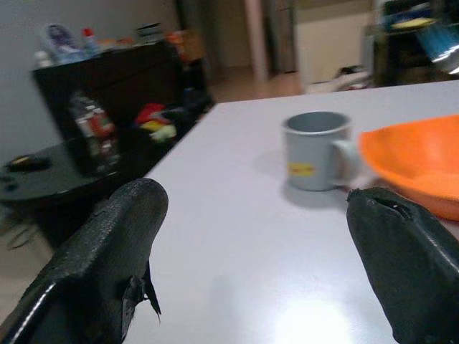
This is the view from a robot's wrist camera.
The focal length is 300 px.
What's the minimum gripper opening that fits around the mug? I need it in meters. 0.078
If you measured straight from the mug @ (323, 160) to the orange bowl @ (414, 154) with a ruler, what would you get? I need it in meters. 0.117
